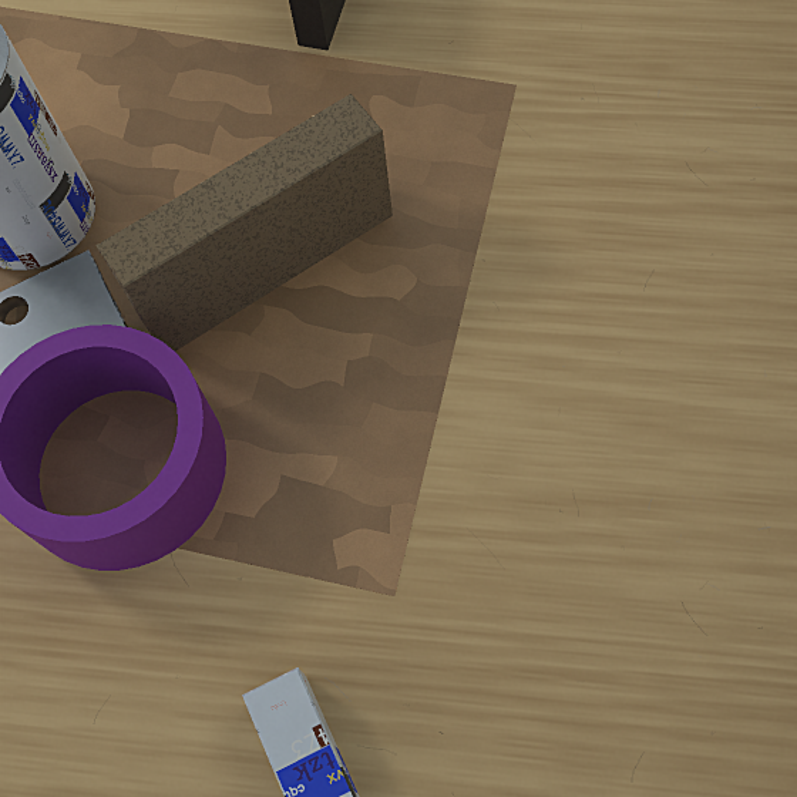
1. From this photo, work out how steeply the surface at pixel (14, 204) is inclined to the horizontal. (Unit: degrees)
90
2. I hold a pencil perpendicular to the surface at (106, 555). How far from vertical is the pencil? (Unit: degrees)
90
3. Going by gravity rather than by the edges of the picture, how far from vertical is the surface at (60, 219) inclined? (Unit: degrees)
0
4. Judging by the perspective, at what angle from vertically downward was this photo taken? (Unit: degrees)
23
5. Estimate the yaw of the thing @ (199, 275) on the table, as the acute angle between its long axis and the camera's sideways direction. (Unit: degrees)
35
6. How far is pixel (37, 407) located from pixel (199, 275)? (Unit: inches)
3.7
